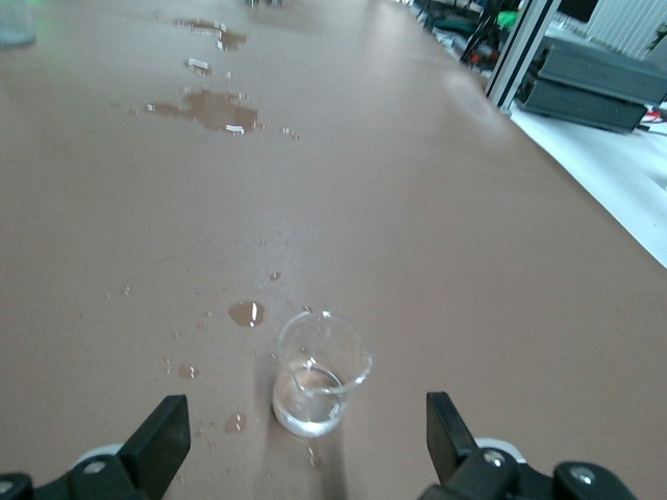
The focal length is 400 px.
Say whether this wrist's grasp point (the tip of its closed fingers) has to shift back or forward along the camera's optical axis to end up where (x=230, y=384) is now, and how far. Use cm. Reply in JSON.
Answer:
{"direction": "forward", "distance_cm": 8.5}

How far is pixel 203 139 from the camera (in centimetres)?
45.6

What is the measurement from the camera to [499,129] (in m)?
0.663

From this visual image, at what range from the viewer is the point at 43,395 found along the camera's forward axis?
0.222 metres

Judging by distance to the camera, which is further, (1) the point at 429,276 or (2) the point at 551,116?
(2) the point at 551,116

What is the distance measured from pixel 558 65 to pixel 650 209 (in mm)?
338

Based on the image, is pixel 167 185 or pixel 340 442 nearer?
pixel 340 442

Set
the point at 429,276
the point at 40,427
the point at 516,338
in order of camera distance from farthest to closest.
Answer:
1. the point at 429,276
2. the point at 516,338
3. the point at 40,427

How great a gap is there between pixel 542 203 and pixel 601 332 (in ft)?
0.664

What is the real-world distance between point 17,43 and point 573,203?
757 mm

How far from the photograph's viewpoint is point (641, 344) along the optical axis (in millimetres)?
350

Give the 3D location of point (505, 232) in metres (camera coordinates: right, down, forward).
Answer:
(0.185, -0.020, 0.437)

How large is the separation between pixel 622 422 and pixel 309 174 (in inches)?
13.81

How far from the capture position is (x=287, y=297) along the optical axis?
309 millimetres

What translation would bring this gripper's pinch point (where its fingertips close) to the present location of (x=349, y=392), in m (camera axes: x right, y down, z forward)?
(0.020, 0.032, 0.097)

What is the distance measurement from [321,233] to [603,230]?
356 millimetres

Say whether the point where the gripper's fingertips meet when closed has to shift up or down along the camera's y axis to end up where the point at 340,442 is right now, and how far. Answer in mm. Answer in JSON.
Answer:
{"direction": "down", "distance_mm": 53}

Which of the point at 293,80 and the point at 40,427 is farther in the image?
the point at 293,80

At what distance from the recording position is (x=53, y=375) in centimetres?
23.1

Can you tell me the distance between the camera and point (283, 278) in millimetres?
323

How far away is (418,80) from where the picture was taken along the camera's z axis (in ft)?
2.520

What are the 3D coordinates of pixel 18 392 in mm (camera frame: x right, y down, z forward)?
(-175, 78, 220)

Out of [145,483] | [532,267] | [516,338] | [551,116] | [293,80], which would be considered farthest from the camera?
[551,116]

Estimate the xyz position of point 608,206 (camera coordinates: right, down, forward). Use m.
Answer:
(0.382, -0.063, 0.560)

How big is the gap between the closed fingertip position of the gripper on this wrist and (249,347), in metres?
0.117

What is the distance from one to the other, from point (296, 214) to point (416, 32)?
926 millimetres

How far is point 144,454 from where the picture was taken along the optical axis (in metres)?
0.115
